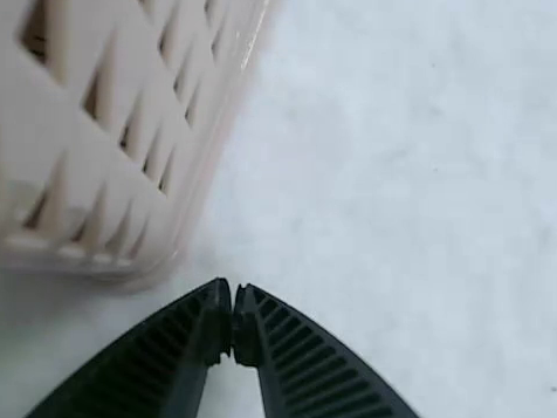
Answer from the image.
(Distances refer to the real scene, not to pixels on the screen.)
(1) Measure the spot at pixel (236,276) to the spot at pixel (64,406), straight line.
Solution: 0.059 m.
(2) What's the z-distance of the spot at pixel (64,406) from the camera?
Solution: 0.085 m.
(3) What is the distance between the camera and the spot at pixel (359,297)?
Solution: 0.138 m.
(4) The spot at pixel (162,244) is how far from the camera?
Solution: 0.129 m.
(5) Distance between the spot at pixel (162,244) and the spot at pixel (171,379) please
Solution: 0.043 m.
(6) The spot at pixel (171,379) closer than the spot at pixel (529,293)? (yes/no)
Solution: Yes.
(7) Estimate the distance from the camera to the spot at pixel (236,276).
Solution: 0.137 m.
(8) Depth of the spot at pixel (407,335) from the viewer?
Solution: 0.138 m.
